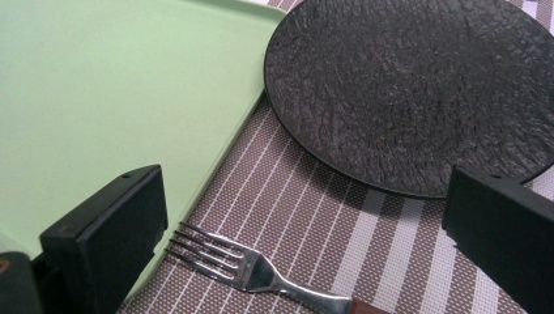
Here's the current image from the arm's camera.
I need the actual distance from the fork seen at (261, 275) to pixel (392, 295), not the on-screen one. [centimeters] 7.3
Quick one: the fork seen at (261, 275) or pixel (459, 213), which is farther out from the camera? fork seen at (261, 275)
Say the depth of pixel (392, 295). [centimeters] 15.5
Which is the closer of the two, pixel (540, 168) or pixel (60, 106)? pixel (540, 168)
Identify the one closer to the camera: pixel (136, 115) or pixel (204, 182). pixel (204, 182)
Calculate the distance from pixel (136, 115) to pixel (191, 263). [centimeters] 12.9
